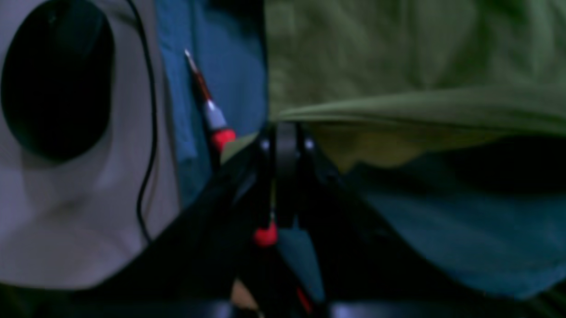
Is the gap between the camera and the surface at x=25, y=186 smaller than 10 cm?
no
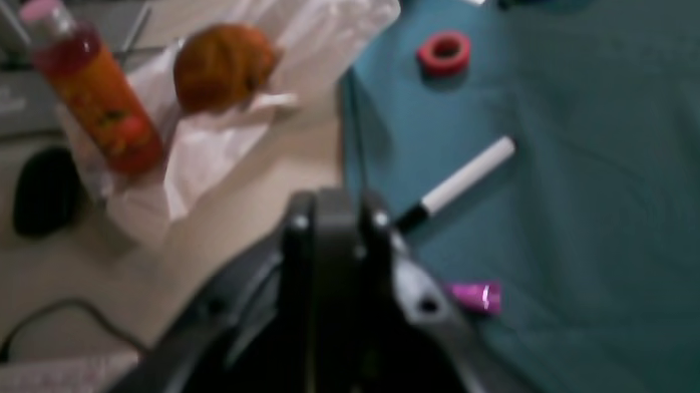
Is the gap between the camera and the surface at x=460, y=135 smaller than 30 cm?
no
